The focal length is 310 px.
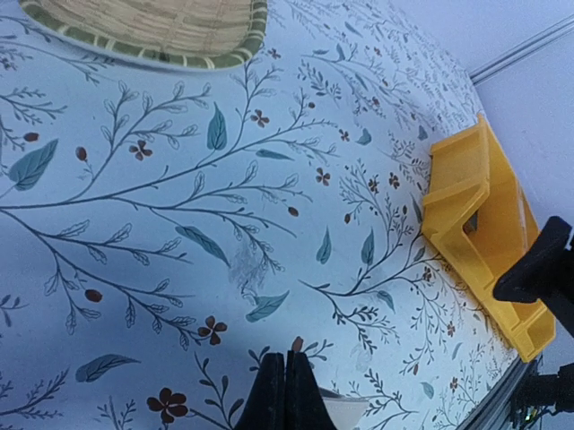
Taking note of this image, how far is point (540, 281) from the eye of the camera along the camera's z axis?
0.157 m

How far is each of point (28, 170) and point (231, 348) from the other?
14.0 cm

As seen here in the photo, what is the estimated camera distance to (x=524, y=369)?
1.334ft

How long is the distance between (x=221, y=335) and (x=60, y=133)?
0.137 m

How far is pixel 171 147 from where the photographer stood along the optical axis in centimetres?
16.3

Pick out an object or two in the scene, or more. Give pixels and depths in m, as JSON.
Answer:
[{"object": "wallet", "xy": [348, 412], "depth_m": 0.110}]

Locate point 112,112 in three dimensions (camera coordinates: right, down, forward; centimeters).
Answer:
(-9.6, -5.5, 14.7)

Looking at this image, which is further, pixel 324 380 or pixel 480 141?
pixel 480 141

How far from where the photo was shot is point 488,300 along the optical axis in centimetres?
27.6

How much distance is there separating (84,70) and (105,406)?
18.1 centimetres

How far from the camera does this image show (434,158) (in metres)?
0.337

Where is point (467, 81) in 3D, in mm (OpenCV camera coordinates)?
(473, -334, 642)

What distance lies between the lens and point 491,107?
2.262 feet

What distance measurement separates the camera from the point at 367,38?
0.353m

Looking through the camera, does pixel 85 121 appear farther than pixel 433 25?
No

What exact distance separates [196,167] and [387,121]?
22.1cm

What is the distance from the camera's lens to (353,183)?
0.241 metres

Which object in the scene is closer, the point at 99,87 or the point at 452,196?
the point at 99,87
